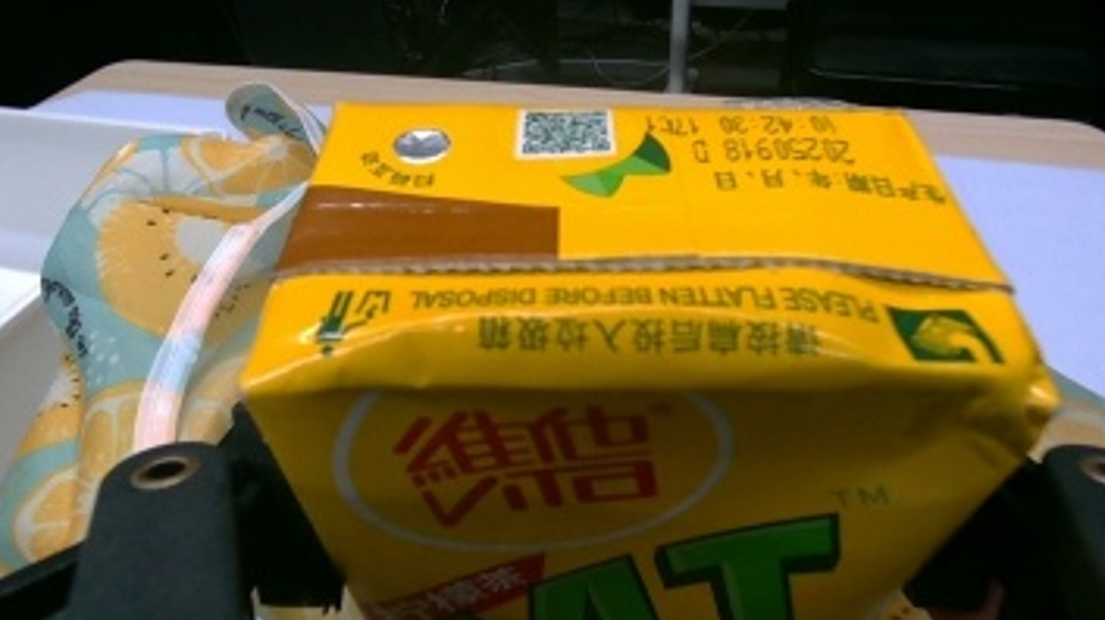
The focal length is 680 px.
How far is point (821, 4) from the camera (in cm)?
106.1
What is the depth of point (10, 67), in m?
1.252
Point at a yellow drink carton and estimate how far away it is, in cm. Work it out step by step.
Position in the image: (652, 392)
Edge pixels: (245, 382), (1053, 392)
Size in pixels = √((1053 − 245)² + (392 − 382)²) = 808 px
Actual size ≈ 6.7 cm
Distance from the camera = focal length × actual size ÷ size in pixels = 680 × 6.7 ÷ 808 = 5.6 cm
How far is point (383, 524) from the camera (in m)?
0.069
